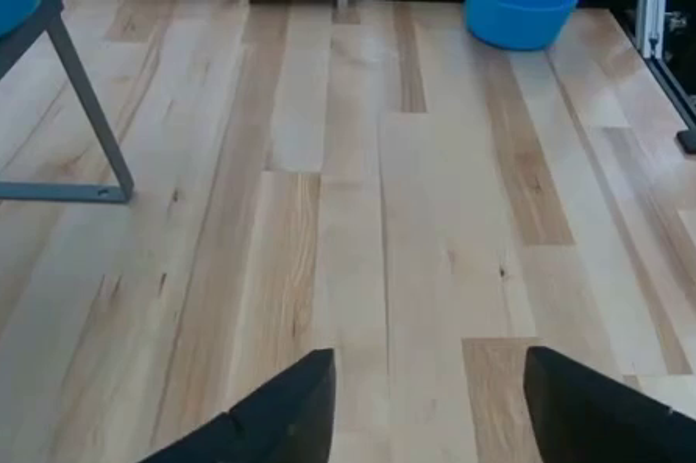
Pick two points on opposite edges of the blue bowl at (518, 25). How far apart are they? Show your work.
Physical size ≈ 9.3 cm
Opposite edges: (468, 24), (564, 24)
Apparent size = 564 - 468 = 96 px
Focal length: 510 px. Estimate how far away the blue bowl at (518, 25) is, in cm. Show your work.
Depth = focal length × physical size / apparent size = 510 × 9.3 / 96 = 49.4 cm
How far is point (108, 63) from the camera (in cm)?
45.8
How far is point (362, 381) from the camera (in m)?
0.280
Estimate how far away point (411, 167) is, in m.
0.390
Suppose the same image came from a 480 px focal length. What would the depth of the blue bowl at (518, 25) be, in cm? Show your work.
Depth = focal length × physical size / apparent size = 480 × 9.3 / 96 = 46.5 cm
